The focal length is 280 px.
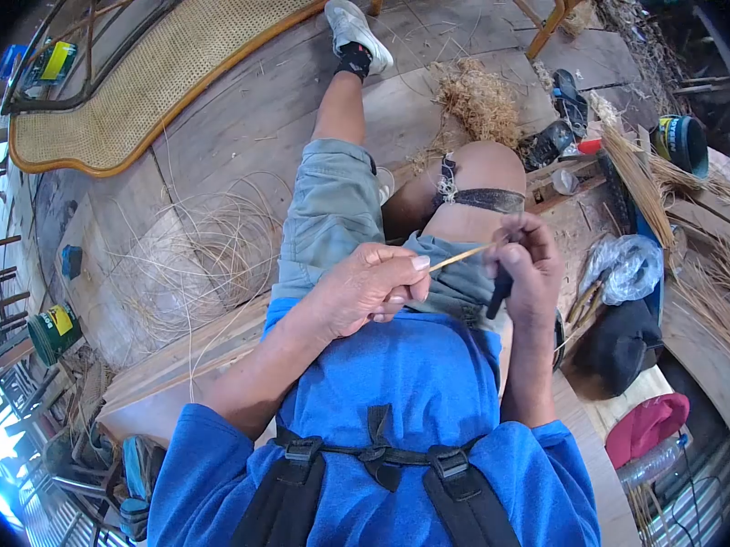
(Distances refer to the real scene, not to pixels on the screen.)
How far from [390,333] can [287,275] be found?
19.6cm

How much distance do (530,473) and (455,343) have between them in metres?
0.171

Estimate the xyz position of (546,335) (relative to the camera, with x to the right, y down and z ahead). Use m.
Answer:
(0.188, 0.063, 0.240)

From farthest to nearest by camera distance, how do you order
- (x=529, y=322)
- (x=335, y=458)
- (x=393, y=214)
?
(x=393, y=214)
(x=529, y=322)
(x=335, y=458)

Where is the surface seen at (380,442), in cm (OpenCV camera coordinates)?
(1.4, 14.4, 20.8)

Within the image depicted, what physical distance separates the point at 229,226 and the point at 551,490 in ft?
2.887

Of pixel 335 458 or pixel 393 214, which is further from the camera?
pixel 393 214

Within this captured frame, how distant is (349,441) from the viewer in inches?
8.44

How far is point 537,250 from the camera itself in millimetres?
226

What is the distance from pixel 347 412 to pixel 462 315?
0.634 feet

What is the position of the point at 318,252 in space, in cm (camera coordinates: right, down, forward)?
(-6.4, -2.9, 38.5)

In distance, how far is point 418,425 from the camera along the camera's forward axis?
226 millimetres

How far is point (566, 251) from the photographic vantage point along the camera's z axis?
44.8 centimetres

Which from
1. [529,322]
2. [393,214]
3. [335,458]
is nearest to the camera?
[335,458]

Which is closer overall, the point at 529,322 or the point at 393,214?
the point at 529,322

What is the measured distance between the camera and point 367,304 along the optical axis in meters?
0.228

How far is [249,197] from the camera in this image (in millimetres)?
720

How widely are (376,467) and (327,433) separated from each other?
0.056m

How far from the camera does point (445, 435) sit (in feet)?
0.694

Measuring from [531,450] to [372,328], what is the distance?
223mm

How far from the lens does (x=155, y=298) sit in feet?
2.693

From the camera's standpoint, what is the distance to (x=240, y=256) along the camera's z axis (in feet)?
2.485
